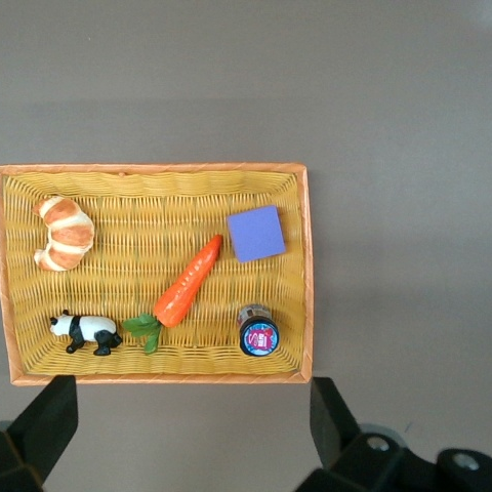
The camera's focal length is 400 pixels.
Prompt: Find the left/right offset of the yellow-orange woven tray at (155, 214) relative to the tips of the gripper. (in centimetres) Use signs: + is left.
Response: 7.8

Prompt: relative position of the croissant wrt fingertips in gripper coords
(in centimetres) Use signs: + is left and down and forward.
Response: (17.9, -6.3, 34.8)

